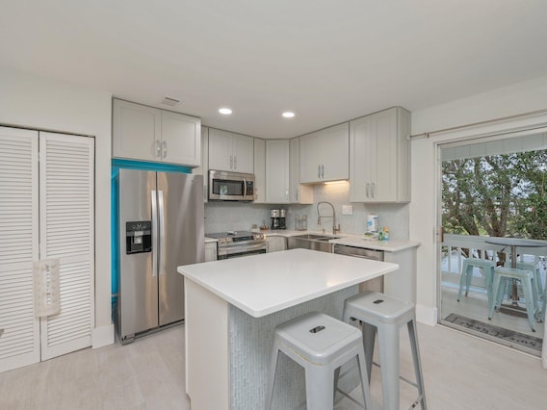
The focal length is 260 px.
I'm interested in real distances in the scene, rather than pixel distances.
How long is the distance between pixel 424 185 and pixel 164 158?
305cm

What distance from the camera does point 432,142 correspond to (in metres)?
2.93

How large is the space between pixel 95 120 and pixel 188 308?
2044 millimetres

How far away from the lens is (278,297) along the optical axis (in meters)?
1.16

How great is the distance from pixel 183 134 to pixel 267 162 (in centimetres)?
154

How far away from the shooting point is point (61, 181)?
93.3 inches

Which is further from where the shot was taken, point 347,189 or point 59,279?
point 347,189

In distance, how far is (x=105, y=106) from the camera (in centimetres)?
256

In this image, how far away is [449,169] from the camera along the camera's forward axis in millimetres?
2938

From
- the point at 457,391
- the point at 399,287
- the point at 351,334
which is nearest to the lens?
the point at 351,334

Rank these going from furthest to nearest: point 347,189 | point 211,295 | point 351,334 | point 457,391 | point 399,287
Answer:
point 347,189 > point 399,287 > point 457,391 > point 211,295 > point 351,334

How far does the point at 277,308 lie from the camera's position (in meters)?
1.09

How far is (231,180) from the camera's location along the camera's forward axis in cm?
384

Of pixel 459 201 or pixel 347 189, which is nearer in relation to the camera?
pixel 459 201

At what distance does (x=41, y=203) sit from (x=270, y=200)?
279 centimetres

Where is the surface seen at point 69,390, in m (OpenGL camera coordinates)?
(-1.48, -1.35, -1.92)

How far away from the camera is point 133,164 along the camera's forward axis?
10.3 ft

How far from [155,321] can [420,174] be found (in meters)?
3.40

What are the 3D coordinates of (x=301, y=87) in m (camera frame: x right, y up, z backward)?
(0.27, 1.13, -2.46)

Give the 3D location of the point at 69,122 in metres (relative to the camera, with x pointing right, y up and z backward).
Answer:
(-1.86, 0.75, -2.40)

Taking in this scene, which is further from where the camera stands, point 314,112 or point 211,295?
point 314,112

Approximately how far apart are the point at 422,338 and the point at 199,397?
2.21 meters

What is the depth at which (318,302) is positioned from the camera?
5.77ft
